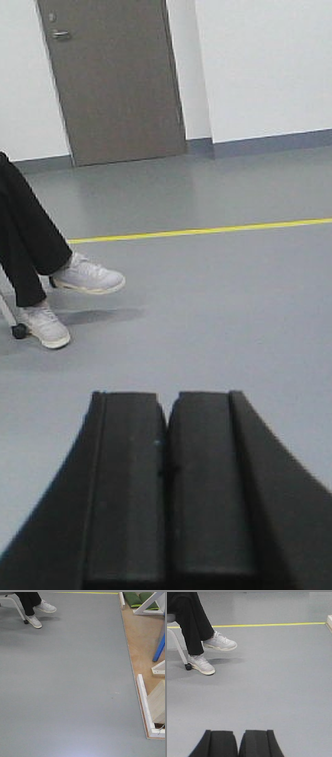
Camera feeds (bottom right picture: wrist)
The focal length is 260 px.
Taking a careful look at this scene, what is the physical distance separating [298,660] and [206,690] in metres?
0.785

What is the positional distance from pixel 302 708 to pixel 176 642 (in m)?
1.007

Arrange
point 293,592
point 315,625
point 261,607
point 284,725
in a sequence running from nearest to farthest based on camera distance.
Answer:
point 284,725 → point 315,625 → point 261,607 → point 293,592

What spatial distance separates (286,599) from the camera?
365.6cm

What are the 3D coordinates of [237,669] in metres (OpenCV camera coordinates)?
(-0.090, -0.041, 2.001)

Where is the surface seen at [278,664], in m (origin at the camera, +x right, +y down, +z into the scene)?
(0.222, -0.074, 2.037)

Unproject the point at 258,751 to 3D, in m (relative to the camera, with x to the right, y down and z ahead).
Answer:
(0.004, 0.034, 0.114)

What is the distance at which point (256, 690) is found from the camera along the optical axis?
68.55 inches

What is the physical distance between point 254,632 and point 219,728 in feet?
4.760

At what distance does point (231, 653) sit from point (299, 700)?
2.797 feet

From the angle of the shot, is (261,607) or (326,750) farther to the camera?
(261,607)

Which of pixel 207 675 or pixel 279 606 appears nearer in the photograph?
pixel 207 675

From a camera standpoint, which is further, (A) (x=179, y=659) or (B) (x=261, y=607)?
(B) (x=261, y=607)

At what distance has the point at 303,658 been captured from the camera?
212.2cm

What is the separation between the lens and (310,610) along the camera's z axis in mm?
3175

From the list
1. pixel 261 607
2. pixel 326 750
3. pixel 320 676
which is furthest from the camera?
pixel 261 607

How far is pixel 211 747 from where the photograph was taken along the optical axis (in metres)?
0.116

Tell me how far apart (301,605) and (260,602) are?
1.806ft

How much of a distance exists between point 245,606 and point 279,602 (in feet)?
1.542

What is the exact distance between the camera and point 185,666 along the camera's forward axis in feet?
6.526

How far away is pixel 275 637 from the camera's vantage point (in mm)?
2512

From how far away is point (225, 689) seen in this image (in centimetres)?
175.9

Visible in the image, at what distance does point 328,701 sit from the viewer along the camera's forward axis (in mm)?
1609
